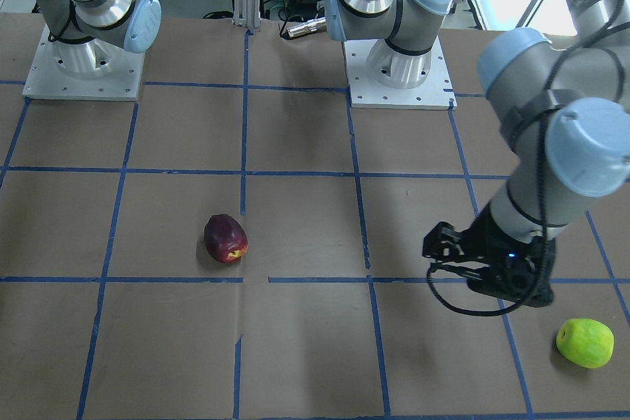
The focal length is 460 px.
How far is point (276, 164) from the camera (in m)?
0.987
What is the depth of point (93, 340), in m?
0.787
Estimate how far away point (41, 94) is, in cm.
103.9
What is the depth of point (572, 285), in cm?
87.6
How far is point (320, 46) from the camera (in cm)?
116.3
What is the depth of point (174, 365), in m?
0.771
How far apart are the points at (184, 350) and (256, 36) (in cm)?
79.3
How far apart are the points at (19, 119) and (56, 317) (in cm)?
47.8
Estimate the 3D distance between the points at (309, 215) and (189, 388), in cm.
39.1
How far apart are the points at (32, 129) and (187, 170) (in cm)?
35.5
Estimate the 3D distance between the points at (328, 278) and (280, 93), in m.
0.469
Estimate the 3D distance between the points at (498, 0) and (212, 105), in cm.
217.4
